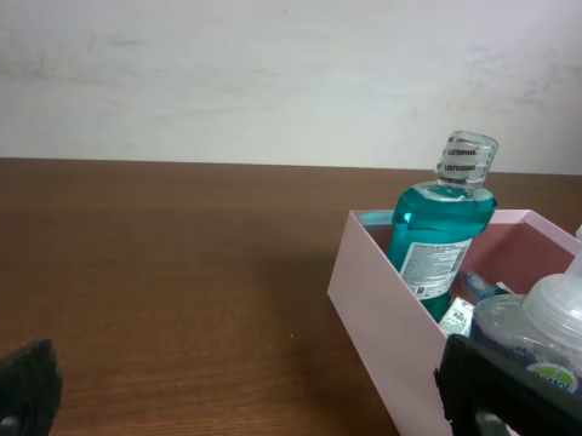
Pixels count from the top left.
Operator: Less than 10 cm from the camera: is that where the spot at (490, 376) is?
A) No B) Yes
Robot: B
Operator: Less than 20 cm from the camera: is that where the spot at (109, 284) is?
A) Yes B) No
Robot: B
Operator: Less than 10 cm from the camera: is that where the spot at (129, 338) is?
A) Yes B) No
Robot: B
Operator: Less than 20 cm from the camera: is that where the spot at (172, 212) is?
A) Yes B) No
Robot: B
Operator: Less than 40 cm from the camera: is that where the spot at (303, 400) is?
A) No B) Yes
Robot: B
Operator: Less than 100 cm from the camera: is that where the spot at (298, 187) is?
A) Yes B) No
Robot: A
